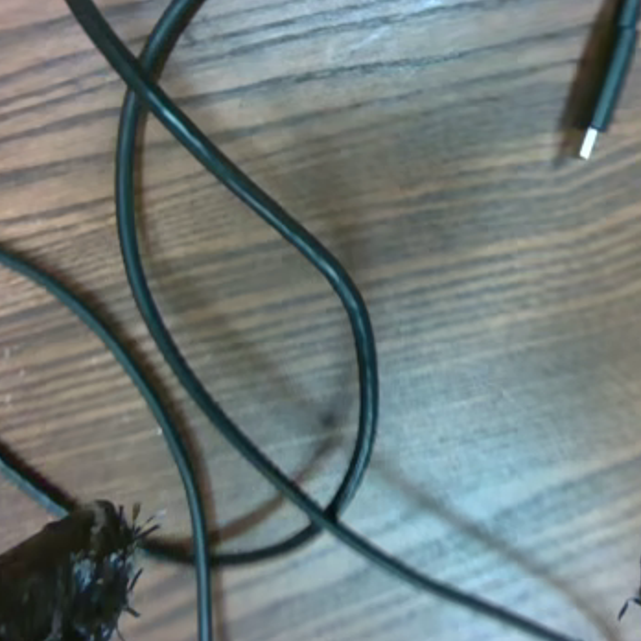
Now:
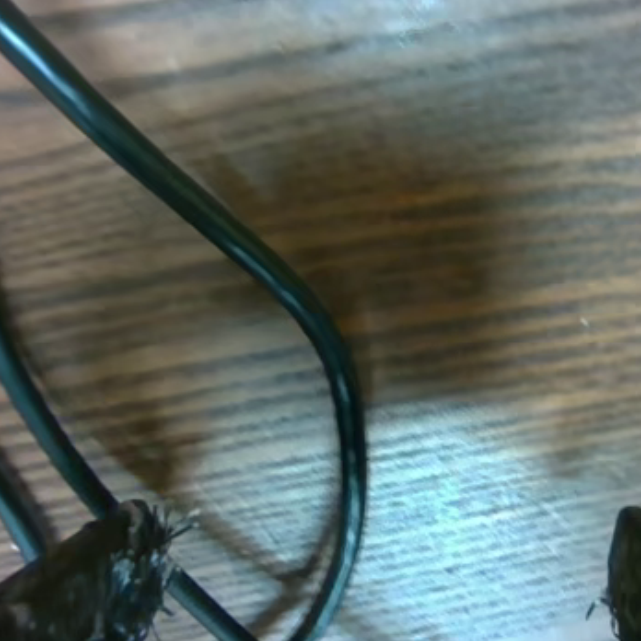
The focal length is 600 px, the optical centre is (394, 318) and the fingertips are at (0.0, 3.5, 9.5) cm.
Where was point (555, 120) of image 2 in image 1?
[488, 142]
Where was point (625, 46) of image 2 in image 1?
[527, 97]
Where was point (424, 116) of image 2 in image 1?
[409, 144]
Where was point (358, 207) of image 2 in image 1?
[371, 200]
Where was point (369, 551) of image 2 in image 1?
[386, 428]
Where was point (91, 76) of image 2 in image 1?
[211, 130]
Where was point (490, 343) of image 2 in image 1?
[458, 282]
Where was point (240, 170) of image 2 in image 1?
[298, 182]
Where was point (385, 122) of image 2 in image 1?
[386, 148]
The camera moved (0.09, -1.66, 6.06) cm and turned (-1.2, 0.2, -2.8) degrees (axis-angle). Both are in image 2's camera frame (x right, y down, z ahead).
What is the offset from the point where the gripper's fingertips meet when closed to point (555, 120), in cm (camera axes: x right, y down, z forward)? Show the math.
In image 1: (488, 142)
Lens distortion: small
With the camera's turn undone = (488, 142) rotated by (1.2, -0.2, 2.8) degrees = (495, 133)
Parallax in x = 495 - 555 = -60 px
Pixels from centre = 495 - 394 = 101 px
Depth = (focal length * move right - pixels from centre * move ahead) / parallax = (600 * 0.09 - 101 * 6.06) / (-60) = (54 - 612.06) / (-60) = -558.06 / (-60) = 9.3 cm
Right of the camera = (x - centre x) * depth / focal length = (555 - 394) * 9.3 / 600 = 2.5 cm
Down from the camera = (y - centre y) * depth / focal length = (120 - 318) * 9.3 / 600 = -3.1 cm
From the fingertips = (right, down, depth) - fingertips = (2.5, -3.1, 9.3) - (0.0, 3.5, 9.5) = (2.5, -6.6, -0.2) cm
If I closed now, would that point be between the fingertips? no
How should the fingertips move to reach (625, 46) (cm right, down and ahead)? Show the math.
In image 1: (527, 97)
Lens distortion: small
With the camera's turn undone = (527, 97) rotated by (1.2, -0.2, 2.8) degrees = (537, 90)
Parallax in x = 537 - 625 = -88 px
Pixels from centre = 537 - 394 = 143 px
Depth = (focal length * move right - pixels from centre * move ahead) / parallax = (600 * 0.09 - 143 * 6.06) / (-88) = (54 - 866.58) / (-88) = -812.58 / (-88) = 9.2 cm
Right of the camera = (x - centre x) * depth / focal length = (625 - 394) * 9.2 / 600 = 3.5 cm
Down from the camera = (y - centre y) * depth / focal length = (46 - 318) * 9.2 / 600 = -4.2 cm
From the fingertips = (right, down, depth) - fingertips = (3.5, -4.2, 9.2) - (0.0, 3.5, 9.5) = (3.5, -7.7, -0.3) cm
If I closed now, would that point be between the fingertips? no
